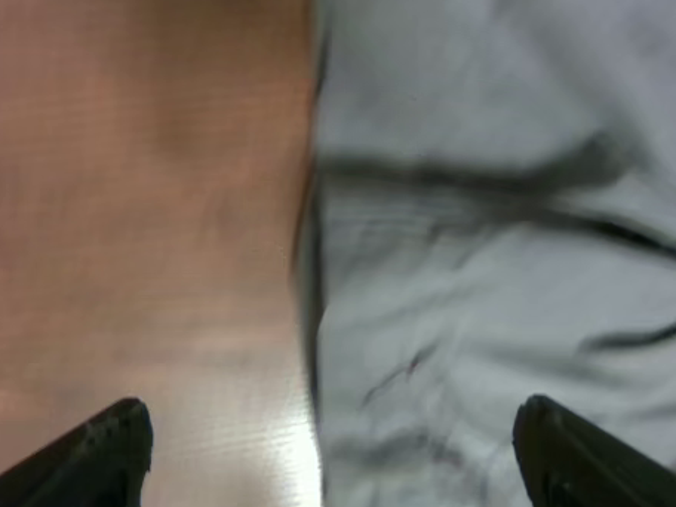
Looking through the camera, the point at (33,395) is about 0.23 metres away.
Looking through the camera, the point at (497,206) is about 0.25 metres away.
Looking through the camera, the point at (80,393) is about 0.23 metres away.
